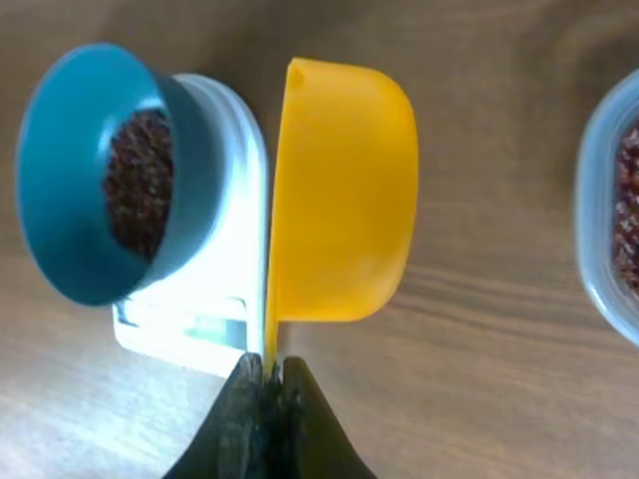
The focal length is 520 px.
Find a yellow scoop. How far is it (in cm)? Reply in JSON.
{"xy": [344, 192], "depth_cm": 9.7}
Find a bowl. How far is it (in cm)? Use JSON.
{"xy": [98, 84], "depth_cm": 36.6}
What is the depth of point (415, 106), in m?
0.32
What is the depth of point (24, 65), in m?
0.57
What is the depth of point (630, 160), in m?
0.21
